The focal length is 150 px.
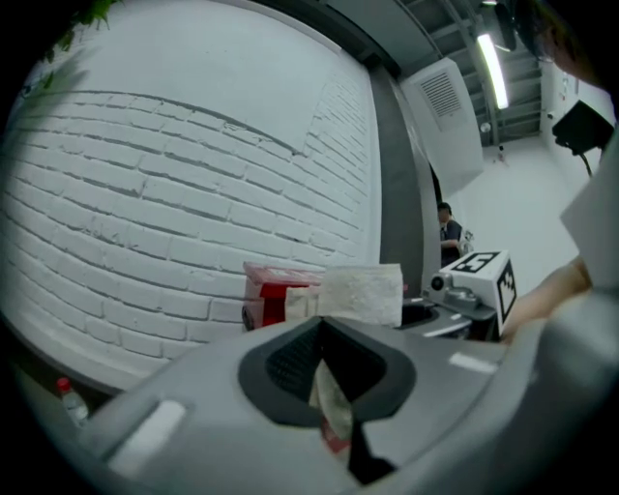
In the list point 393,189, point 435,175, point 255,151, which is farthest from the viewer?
point 435,175

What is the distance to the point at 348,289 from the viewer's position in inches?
4.14

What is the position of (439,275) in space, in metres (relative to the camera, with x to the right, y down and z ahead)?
(0.151, 0.036, 0.142)

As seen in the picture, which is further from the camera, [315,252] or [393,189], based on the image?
[393,189]

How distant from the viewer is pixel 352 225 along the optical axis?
613mm

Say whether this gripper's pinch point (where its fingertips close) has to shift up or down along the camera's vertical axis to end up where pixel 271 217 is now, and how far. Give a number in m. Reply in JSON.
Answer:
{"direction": "up", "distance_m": 0.136}

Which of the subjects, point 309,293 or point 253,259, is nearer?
point 309,293

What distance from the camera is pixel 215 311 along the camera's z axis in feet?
1.009

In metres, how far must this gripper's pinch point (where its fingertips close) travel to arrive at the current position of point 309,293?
0.021

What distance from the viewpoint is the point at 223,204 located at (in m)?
0.342

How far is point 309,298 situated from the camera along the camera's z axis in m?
0.120

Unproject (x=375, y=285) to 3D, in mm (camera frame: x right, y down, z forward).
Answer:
(47, 31, 104)

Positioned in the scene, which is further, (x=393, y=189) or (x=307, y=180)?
(x=393, y=189)

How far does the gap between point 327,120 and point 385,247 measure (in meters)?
0.689

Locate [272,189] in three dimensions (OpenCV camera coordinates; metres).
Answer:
(-0.128, -0.169, 0.422)

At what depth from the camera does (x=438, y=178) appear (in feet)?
8.055

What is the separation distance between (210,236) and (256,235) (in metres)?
0.122

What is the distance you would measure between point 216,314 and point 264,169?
0.435m

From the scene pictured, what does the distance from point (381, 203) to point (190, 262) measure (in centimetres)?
81.5

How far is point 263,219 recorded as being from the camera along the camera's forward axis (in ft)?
1.319

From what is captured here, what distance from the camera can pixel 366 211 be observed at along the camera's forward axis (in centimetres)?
68.0

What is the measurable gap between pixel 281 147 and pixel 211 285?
48.6 centimetres

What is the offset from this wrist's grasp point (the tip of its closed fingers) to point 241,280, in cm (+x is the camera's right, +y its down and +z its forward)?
(-19.9, 4.1, 24.4)

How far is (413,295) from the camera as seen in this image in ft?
1.570

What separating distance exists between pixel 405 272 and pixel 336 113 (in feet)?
2.891

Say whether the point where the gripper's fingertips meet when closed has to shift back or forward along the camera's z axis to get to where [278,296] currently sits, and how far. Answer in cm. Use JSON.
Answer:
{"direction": "forward", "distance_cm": 4.5}

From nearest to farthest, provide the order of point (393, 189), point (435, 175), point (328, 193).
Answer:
point (328, 193), point (393, 189), point (435, 175)
